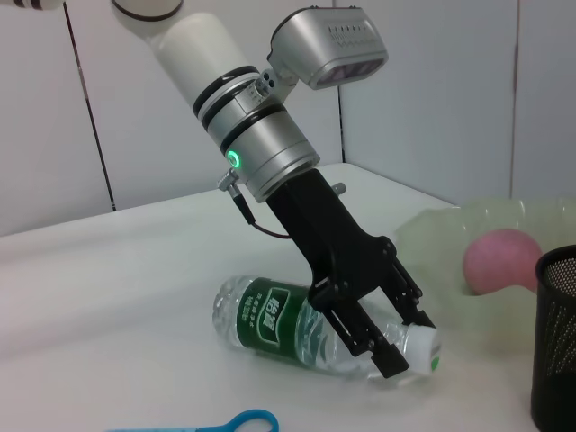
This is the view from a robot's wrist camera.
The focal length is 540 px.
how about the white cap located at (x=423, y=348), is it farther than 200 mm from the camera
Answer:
yes
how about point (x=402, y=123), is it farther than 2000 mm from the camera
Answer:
no
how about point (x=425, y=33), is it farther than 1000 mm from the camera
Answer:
no
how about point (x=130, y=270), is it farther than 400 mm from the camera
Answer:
yes
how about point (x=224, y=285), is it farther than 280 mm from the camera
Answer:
yes
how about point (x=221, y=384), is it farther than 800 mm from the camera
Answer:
no
